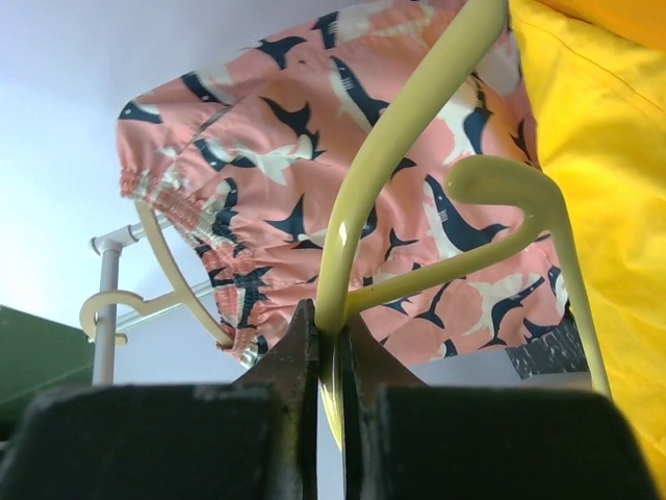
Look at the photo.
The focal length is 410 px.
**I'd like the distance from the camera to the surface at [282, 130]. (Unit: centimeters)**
35 centimeters

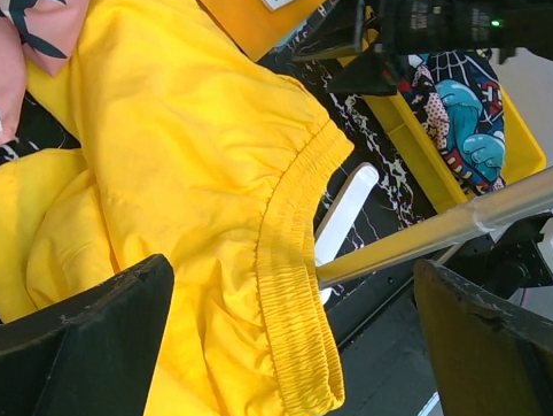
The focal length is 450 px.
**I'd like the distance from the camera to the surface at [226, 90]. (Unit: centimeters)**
48 centimeters

